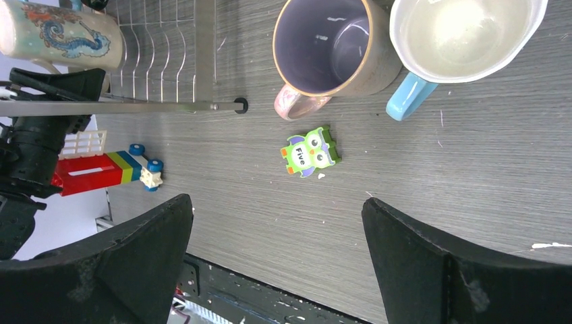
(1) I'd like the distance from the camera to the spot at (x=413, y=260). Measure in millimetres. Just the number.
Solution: 93
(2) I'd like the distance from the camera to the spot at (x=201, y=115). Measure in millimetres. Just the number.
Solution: 481
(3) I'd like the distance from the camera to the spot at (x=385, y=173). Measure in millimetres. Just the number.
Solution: 333
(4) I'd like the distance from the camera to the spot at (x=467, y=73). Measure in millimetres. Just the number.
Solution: 182
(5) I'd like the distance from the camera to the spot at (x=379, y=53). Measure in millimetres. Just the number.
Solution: 220
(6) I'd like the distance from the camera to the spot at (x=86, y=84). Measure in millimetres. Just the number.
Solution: 441
